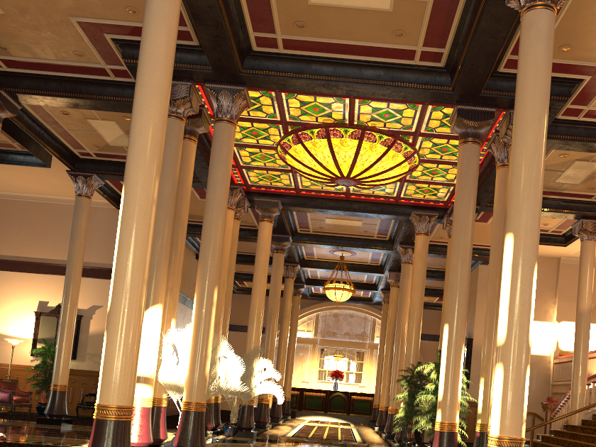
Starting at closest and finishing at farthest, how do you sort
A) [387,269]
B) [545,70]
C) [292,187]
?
[545,70], [292,187], [387,269]

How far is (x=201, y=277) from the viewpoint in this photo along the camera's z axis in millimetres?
9773

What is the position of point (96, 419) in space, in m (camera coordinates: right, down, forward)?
(-1.96, 1.90, 5.97)

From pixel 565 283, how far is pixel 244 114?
13.0 meters

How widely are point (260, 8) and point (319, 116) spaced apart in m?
3.07

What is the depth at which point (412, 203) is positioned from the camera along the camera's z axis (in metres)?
15.9

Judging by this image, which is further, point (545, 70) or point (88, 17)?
point (88, 17)

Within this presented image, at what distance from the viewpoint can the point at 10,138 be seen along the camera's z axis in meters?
14.8

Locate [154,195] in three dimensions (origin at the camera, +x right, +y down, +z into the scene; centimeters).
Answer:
(-146, -26, 662)

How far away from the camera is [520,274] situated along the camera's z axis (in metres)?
6.04

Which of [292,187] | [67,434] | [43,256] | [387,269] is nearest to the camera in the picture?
[67,434]

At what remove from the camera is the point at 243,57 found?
1003 centimetres

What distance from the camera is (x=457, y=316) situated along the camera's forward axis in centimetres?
932

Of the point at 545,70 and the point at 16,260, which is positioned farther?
the point at 16,260

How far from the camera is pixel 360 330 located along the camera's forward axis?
3093cm

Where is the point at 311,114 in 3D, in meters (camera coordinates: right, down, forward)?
(0.22, -1.91, 11.79)

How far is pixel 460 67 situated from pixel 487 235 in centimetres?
970

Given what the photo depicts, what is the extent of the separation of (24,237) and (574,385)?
623 inches

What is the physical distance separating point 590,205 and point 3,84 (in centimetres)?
1233

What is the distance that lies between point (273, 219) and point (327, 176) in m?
3.27

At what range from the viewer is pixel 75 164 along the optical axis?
15.5 metres

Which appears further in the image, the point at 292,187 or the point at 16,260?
the point at 16,260

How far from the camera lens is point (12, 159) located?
50.8 ft
